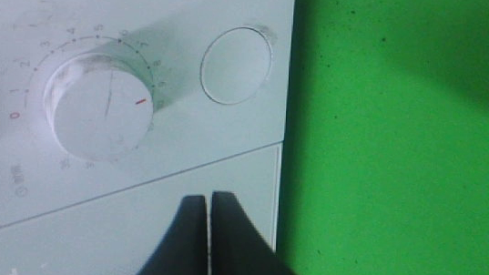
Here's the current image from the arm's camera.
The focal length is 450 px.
the round white button at pixel (235,64) grip opening = 3 centimeters
the round white button at pixel (235,64) distance from viewpoint = 19 centimeters
